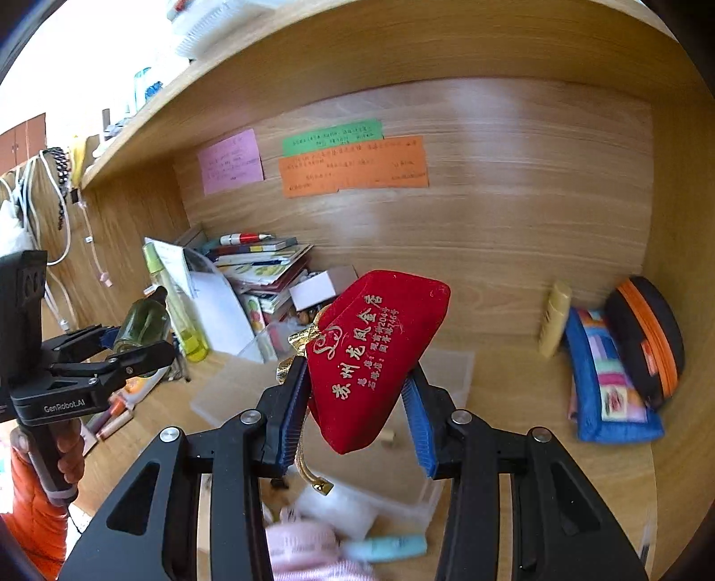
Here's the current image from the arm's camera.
Not the pixel distance, the real one: how far is pixel column 545, row 97 from the red velvet pouch at column 375, row 352? Answer: About 32.6 cm.
What's the range from the camera to pixel column 211, row 161? Answer: About 39.2 cm.
Is the camera more than 40 cm away from pixel column 545, row 97? Answer: Nope.
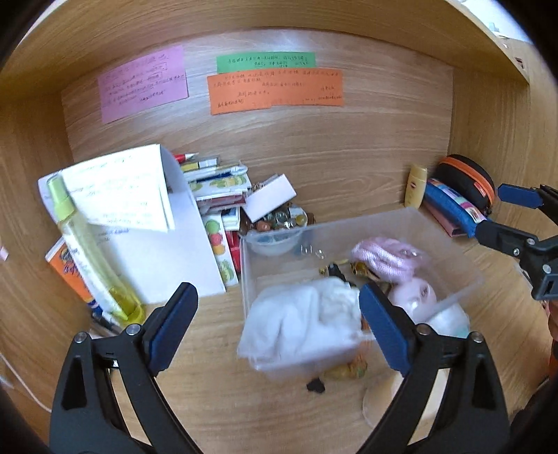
Not the pixel distance, the real one: how far is pixel column 205, row 217 from the white cloth at column 307, row 321? Answer: About 16.2 cm.
What's the range from the camera to the white cloth at column 307, row 321? Answer: About 13.8 cm.
Is the camera more than 57 cm away from pixel column 413, row 139? Answer: Nope.
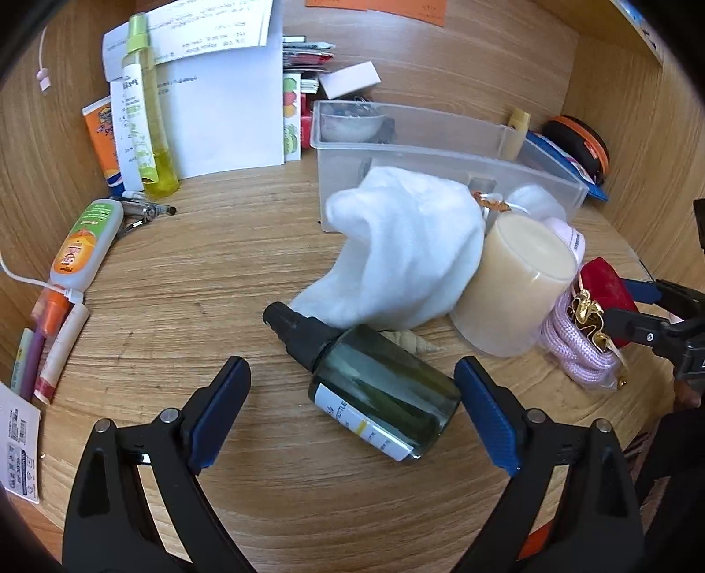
Not the pixel distance, the real one: how far is the white cloth at column 406, row 256 from pixel column 499, row 390? Answer: About 5.9 cm.
What's the range from the camera to the white cloth at column 406, row 256? Answer: About 9.4 cm.
Is the camera more than 50 cm away from pixel column 307, row 196? Answer: Nope.
